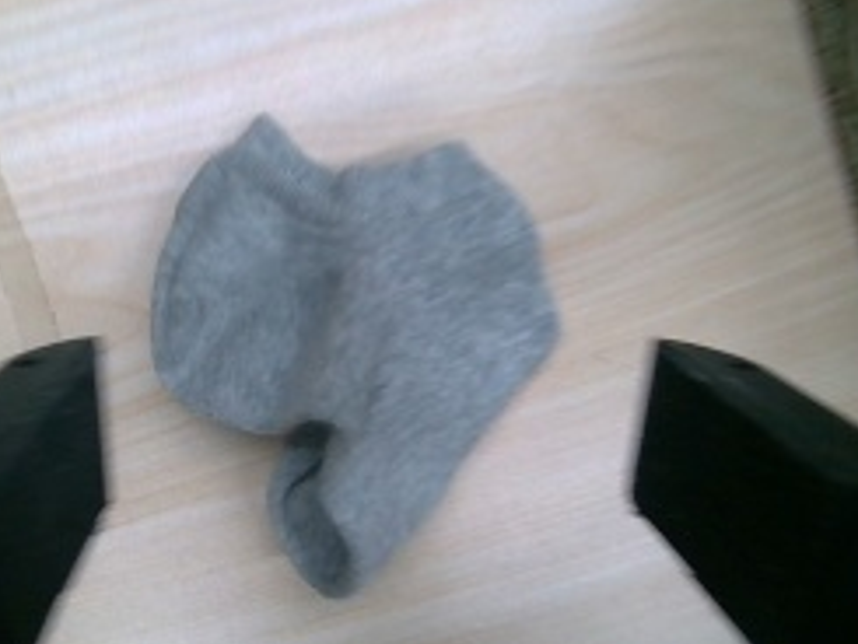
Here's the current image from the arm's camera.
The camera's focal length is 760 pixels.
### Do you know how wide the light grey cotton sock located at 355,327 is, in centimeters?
8.9 centimeters.

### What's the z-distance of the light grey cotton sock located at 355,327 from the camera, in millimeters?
164 millimeters.

